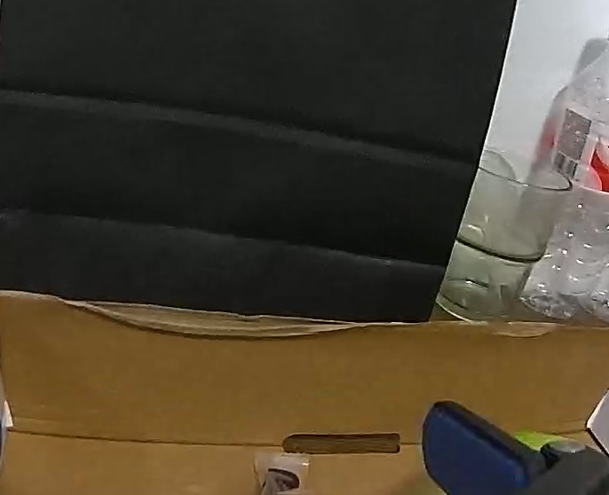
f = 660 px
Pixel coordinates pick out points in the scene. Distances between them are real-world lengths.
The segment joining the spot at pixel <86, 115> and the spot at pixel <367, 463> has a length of 218 mm.
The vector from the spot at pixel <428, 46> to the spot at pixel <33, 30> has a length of 195 mm.
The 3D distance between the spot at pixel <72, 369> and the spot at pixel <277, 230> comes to 139 mm.
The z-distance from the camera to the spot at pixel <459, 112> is 334 mm.
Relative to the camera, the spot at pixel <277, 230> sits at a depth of 354 mm.
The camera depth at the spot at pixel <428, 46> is 320 mm.
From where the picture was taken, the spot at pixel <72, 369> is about 259 mm away.
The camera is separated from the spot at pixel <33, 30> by 289 mm.
